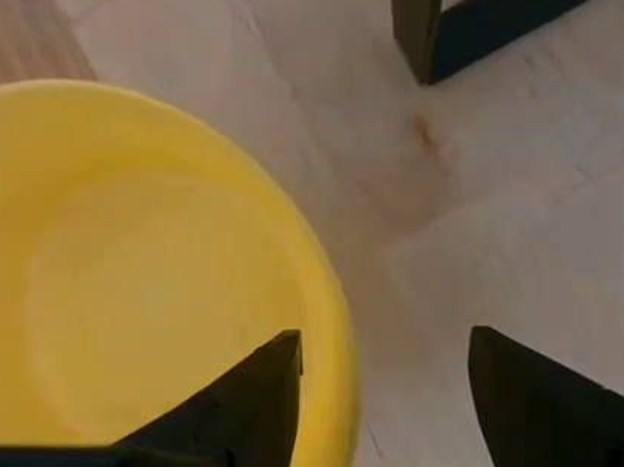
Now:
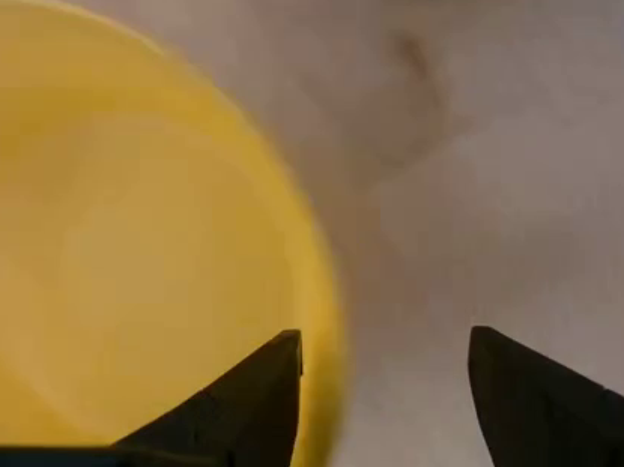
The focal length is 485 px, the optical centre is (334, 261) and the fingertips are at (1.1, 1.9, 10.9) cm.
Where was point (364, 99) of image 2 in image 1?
[379, 169]
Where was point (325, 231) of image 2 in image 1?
[334, 267]
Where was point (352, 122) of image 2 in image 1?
[368, 187]
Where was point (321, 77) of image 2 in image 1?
[341, 148]
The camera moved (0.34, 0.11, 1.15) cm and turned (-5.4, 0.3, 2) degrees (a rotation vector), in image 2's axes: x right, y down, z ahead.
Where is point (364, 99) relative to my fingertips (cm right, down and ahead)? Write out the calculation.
In image 1: (379, 169)
Lens distortion: small
With the camera's turn undone = (379, 169) rotated by (5.4, -0.3, -2) degrees = (373, 119)
Parallax in y = 119 - 99 = 20 px
Pixels from centre = 119 - 261 = -142 px
Depth = (focal length * move down - pixels from centre * move ahead) / parallax = (485 * 0.11 - (-142) * 1.15) / 20 = (53.35 - (-163.3)) / 20 = 216.65 / 20 = 10.8 cm
Right of the camera = (x - centre x) * depth / focal length = (364 - 334) * 10.8 / 485 = 0.7 cm
Down from the camera = (y - centre y) * depth / focal length = (99 - 261) * 10.8 / 485 = -3.6 cm
From the fingertips = (right, down, depth) - fingertips = (0.7, -3.6, 10.8) - (1.1, 1.9, 10.9) = (-0.4, -5.5, -0.1) cm
Between the fingers? no
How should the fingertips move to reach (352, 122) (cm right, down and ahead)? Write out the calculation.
In image 1: (368, 187)
Lens distortion: small, but there's too little parallax to triangulate reliably
Estimated depth: about 11.1 cm
Right of the camera = (x - centre x) * depth / focal length = (352 - 334) * 11.1 / 485 = 0.4 cm
Down from the camera = (y - centre y) * depth / focal length = (122 - 261) * 11.1 / 485 = -3.2 cm
From the fingertips = (right, down, depth) - fingertips = (0.4, -3.2, 11.1) - (1.1, 1.9, 10.9) = (-0.7, -5.1, 0.2) cm
Between the fingers? no
